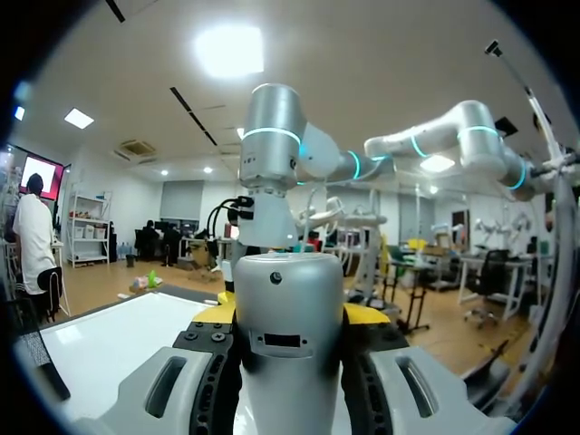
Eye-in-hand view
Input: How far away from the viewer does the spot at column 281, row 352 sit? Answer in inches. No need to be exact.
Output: ~3in
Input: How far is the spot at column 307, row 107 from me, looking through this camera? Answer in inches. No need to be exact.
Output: ~87in
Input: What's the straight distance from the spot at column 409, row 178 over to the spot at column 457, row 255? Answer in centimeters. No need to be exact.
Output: ~211cm
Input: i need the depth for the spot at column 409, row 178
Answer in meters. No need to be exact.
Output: ~3.92m
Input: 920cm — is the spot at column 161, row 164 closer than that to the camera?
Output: yep
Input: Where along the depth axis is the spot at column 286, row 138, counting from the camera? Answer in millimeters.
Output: ~274mm
